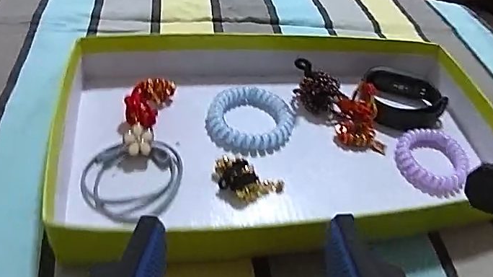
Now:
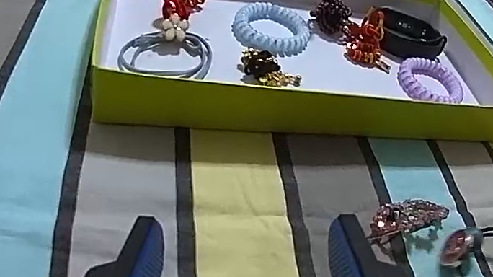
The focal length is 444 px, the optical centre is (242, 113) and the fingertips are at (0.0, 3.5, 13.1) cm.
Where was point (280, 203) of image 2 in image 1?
out of view
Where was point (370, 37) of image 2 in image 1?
[361, 115]
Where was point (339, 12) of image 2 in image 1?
[324, 90]
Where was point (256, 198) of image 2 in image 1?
out of view
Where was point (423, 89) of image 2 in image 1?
[423, 171]
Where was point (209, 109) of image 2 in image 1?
[180, 245]
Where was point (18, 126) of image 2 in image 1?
out of view
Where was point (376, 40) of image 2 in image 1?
[369, 117]
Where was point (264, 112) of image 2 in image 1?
[242, 244]
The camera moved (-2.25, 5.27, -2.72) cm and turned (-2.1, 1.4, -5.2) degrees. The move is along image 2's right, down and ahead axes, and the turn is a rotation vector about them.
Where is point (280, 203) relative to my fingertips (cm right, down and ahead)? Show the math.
Match in image 1: out of view, so can't triangulate
Depth by eye ≈ 20.6 cm
Right of the camera = (x - centre x) · depth / focal length = (280 - 242) · 20.6 / 444 = 1.8 cm
Down from the camera = (y - centre y) · depth / focal length = (203 - 113) · 20.6 / 444 = 4.2 cm
Offset = (right, down, depth) - fingertips = (1.8, 4.2, 20.6) - (0.0, 3.5, 13.1) = (1.8, 0.7, 7.5) cm
Is that point where the fingertips would close? no
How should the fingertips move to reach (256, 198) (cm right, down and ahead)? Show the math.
Match in image 1: out of view, so can't triangulate
Depth by eye ≈ 20.5 cm
Right of the camera = (x - centre x) · depth / focal length = (256 - 242) · 20.5 / 444 = 0.6 cm
Down from the camera = (y - centre y) · depth / focal length = (198 - 113) · 20.5 / 444 = 3.9 cm
Offset = (right, down, depth) - fingertips = (0.6, 3.9, 20.5) - (0.0, 3.5, 13.1) = (0.6, 0.4, 7.4) cm
Is that point where the fingertips would close? no
